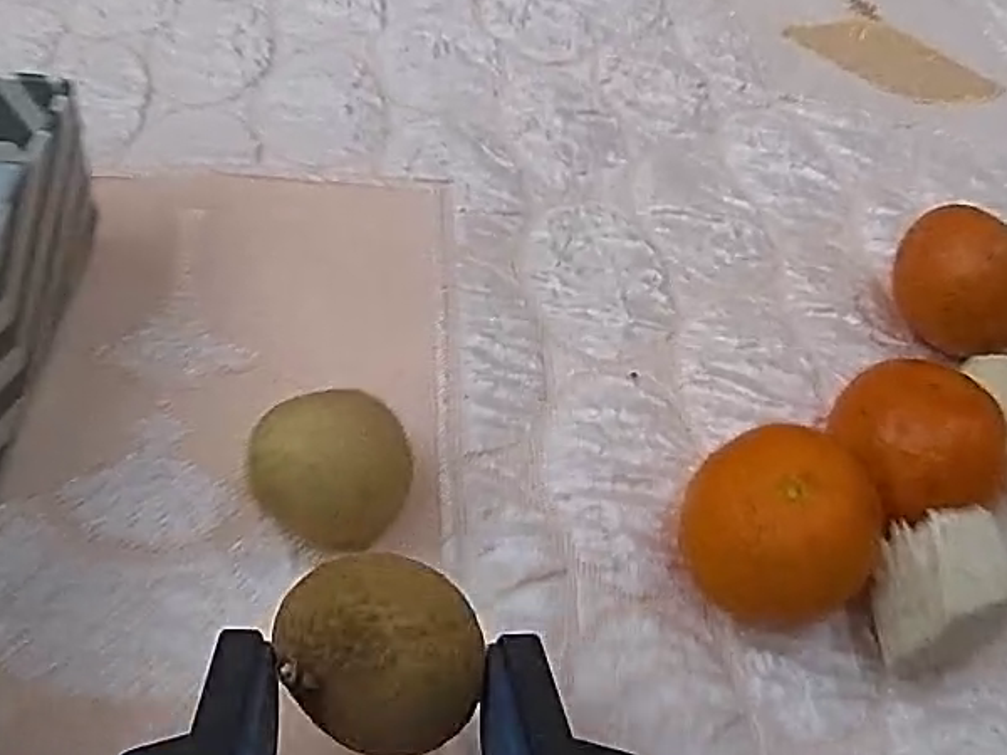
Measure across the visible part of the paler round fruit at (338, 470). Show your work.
Physical size ≈ 2.6 cm
Opposite edges: (245, 479), (414, 464)
Size in pixels = √((414 − 245)² + (479 − 464)²) = 170 px
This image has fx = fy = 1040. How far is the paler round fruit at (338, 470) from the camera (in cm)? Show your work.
Distance = focal length × physical size ÷ size in pixels = 1040 × 2.6 ÷ 170 = 15.9 cm
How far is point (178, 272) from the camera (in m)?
0.195
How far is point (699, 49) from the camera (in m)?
0.258
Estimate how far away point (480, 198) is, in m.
0.213
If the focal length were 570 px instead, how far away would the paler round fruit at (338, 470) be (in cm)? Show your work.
Distance = focal length × physical size ÷ size in pixels = 570 × 2.6 ÷ 170 = 8.7 cm
